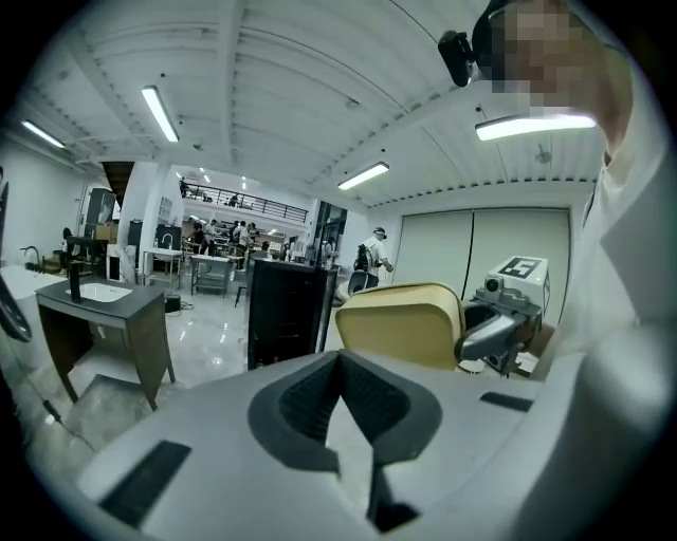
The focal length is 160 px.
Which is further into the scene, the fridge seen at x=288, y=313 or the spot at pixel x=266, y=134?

the spot at pixel x=266, y=134

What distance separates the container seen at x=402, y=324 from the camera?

0.16 m

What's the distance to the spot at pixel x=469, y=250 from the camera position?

2.64 m

